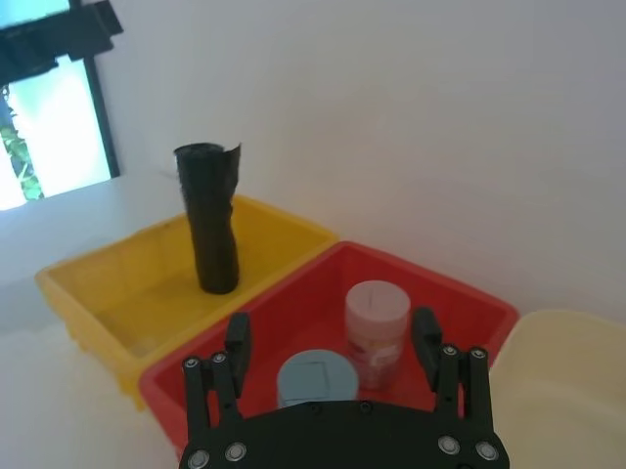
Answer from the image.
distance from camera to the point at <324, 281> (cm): 38
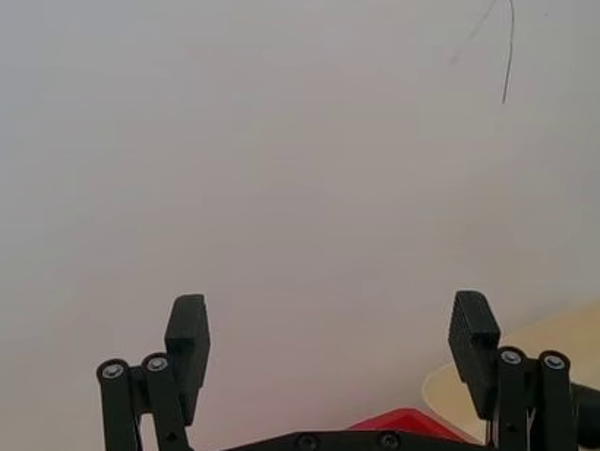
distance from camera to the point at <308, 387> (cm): 50
